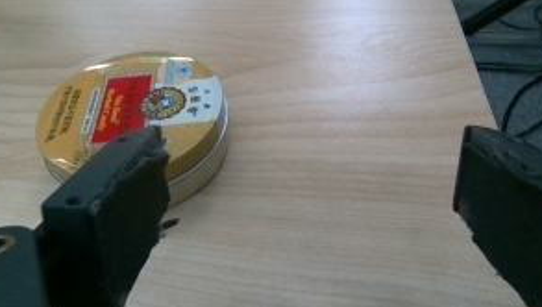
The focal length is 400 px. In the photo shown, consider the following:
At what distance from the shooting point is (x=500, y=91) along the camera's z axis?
3.204 feet

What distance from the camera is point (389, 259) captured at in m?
0.131

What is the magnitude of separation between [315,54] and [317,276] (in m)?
0.118

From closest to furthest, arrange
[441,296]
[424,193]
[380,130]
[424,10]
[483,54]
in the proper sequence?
1. [441,296]
2. [424,193]
3. [380,130]
4. [424,10]
5. [483,54]

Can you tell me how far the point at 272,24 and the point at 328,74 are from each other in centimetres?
5.4

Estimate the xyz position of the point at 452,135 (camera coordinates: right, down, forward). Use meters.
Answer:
(0.074, -0.007, 0.163)

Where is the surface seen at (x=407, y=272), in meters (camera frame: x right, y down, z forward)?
(0.043, 0.037, 0.127)

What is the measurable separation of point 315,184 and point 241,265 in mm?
41

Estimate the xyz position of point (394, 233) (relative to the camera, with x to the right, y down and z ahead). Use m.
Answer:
(0.042, 0.027, 0.136)

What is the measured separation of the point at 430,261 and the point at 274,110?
0.088 metres

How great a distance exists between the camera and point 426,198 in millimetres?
144

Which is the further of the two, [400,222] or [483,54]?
[483,54]

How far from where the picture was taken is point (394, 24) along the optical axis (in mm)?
218

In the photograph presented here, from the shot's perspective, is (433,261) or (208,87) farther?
(208,87)

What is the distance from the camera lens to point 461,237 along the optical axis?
13.4cm

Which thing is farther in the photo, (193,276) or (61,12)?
(61,12)

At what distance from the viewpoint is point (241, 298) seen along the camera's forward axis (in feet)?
0.412

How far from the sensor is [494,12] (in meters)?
1.037

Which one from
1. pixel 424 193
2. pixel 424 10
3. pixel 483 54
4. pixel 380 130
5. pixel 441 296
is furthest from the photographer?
pixel 483 54

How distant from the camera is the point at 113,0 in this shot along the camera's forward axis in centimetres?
25.4

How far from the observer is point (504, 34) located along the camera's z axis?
3.679 ft

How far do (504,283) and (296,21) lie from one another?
0.165 metres

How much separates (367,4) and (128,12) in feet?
0.479
